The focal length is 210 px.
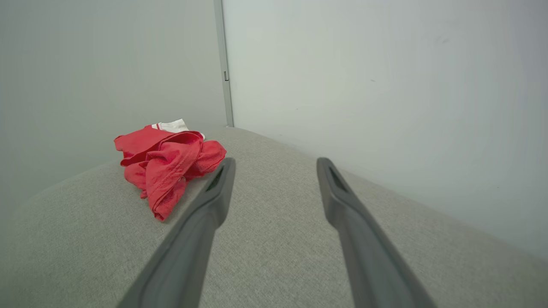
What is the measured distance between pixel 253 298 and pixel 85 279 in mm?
190

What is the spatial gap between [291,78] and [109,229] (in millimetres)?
558

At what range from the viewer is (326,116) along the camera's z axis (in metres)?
0.586

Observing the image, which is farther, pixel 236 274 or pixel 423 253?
pixel 423 253

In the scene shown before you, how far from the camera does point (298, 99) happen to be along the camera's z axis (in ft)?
2.088

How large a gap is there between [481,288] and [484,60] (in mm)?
359

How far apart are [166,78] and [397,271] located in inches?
29.57

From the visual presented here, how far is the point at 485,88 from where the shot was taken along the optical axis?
0.349 m

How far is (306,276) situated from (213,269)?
102mm

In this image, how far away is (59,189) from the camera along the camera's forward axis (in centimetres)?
35.3

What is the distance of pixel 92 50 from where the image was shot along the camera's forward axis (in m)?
0.497

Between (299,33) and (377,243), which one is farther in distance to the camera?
(299,33)

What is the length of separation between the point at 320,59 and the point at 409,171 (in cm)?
35.6

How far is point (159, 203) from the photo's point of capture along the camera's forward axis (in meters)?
0.275

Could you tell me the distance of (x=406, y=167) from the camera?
0.481 metres

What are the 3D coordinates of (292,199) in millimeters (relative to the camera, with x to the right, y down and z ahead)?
(30, 76, 330)

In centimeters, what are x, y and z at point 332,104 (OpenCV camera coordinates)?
(16.1, -12.8, 56.2)

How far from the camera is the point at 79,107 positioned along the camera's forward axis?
1.682 feet

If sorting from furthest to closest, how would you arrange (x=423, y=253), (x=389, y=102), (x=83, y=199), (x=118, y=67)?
(x=118, y=67)
(x=389, y=102)
(x=83, y=199)
(x=423, y=253)

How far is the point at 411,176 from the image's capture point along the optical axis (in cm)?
47.9

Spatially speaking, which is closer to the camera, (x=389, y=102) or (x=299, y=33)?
(x=389, y=102)

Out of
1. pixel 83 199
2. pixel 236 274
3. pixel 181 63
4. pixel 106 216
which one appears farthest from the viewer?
pixel 181 63

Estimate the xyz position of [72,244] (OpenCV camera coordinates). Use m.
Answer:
(-0.262, 0.121, 0.257)
